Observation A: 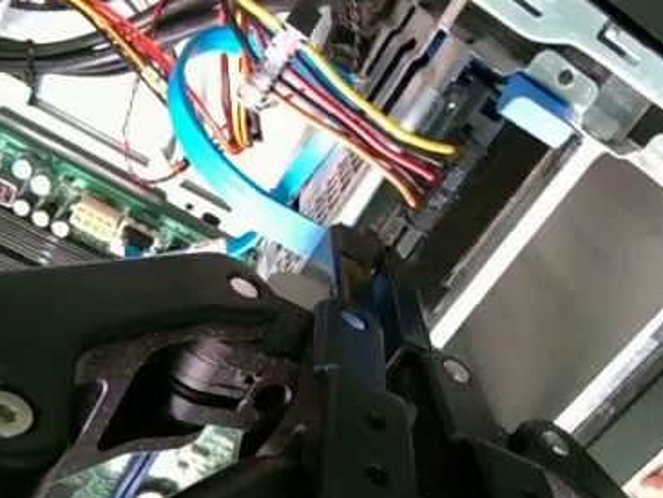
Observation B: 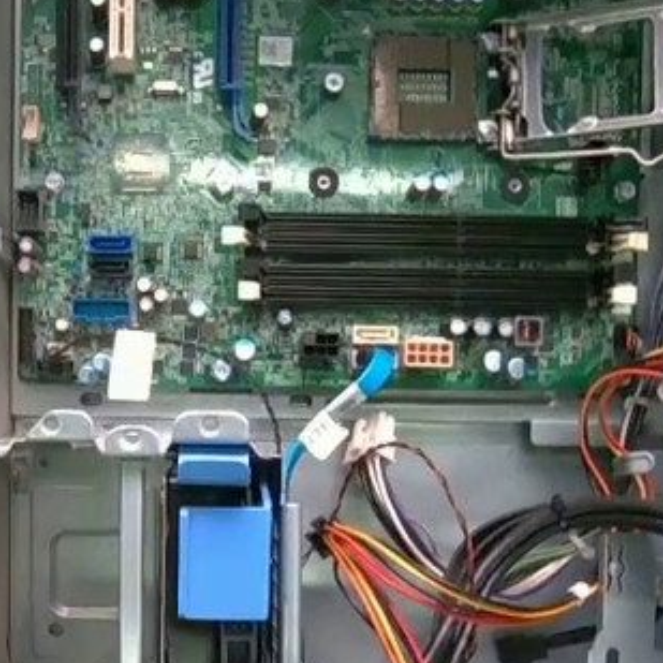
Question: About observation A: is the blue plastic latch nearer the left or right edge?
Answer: Right

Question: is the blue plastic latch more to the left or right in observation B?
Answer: Left

